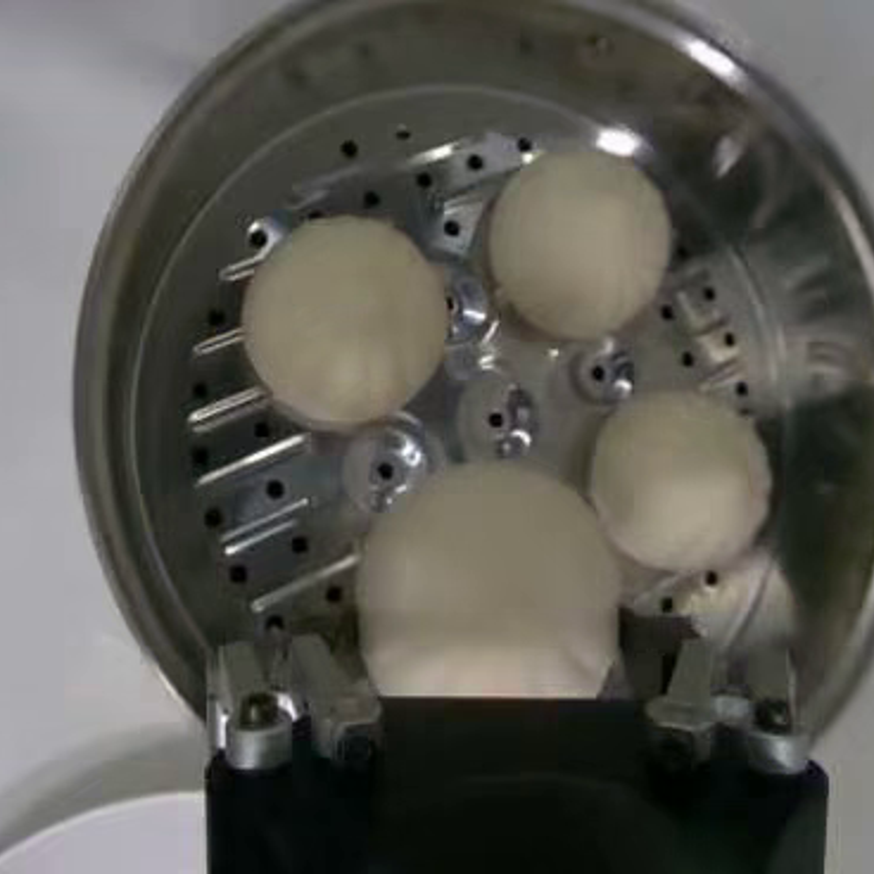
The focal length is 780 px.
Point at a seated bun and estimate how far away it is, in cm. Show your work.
Location: (680, 478)
Edges: (589, 474), (771, 490)
Size in the image = √((771 - 589)² + (490 - 474)²) = 183 px
Real size ≈ 6.9 cm
Distance = focal length × real size / size in the image = 780 × 6.9 / 183 = 29.4 cm
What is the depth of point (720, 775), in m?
0.15
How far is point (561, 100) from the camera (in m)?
0.33
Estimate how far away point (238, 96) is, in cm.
24.2
